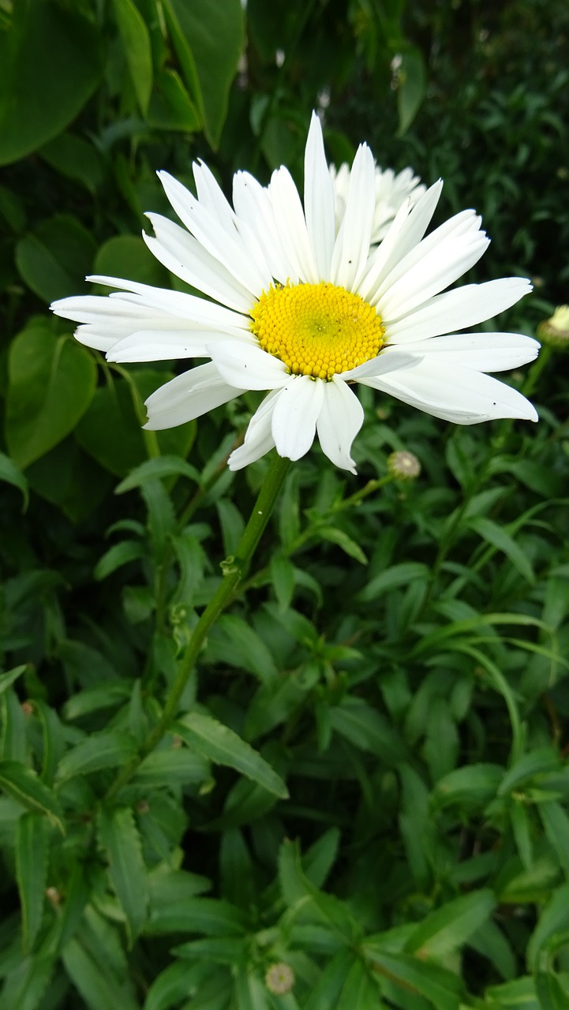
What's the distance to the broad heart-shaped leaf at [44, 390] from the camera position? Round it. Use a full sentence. The z-distance from the camera to the broad heart-shaped leaf at [44, 390] is 28 centimeters.
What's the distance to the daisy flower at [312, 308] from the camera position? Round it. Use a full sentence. The z-distance from the camera to the daisy flower at [312, 308] is 18 centimeters.
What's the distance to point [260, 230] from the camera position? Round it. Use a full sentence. The z-distance from the camera to point [260, 230] is 18 centimeters.
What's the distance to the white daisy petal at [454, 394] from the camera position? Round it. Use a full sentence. The z-distance from the camera to the white daisy petal at [454, 394] is 15 centimeters.
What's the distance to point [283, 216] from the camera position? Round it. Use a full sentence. The z-distance from the camera to point [283, 216] is 19 centimeters.
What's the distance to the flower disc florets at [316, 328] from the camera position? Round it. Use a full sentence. The z-distance from the camera to the flower disc florets at [316, 328] is 17 centimeters.
